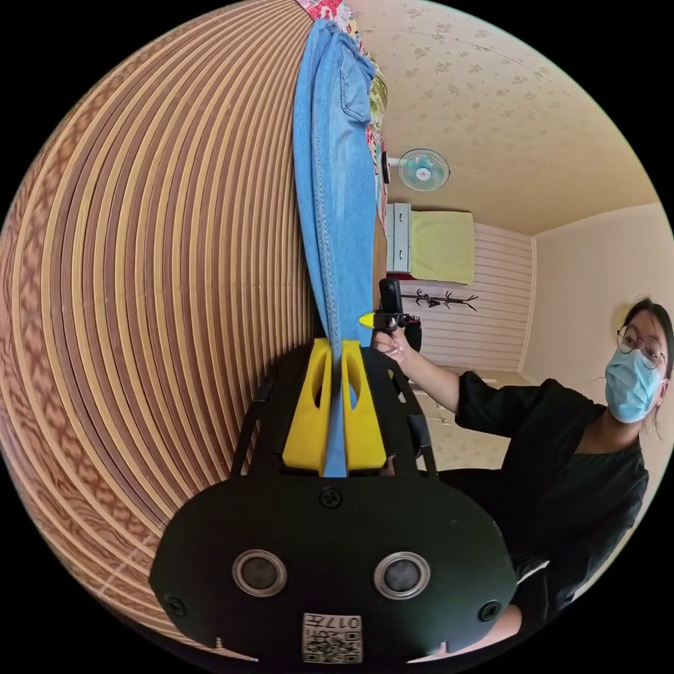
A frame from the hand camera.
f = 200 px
Prompt: Is the camera closer to the point at (501, 345) than to the point at (430, 214)? Write 1 for yes and 0 for no.
Response: 0

Prompt: How much distance lies between the point at (430, 214) and the point at (508, 292), point to point? In feet, please. No need to be exact. Digits only.
Response: 6

Prompt: Taking depth into account, what's the distance between the point at (470, 261) and the point at (434, 352)? In feet, please. No need to be exact. Digits only.
Response: 5

